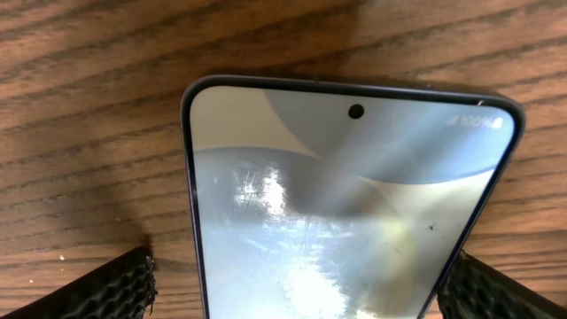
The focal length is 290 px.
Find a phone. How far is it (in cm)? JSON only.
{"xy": [343, 172], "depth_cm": 7.6}
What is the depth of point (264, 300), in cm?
10.2
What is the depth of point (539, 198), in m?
0.083
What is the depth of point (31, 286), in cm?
10.4
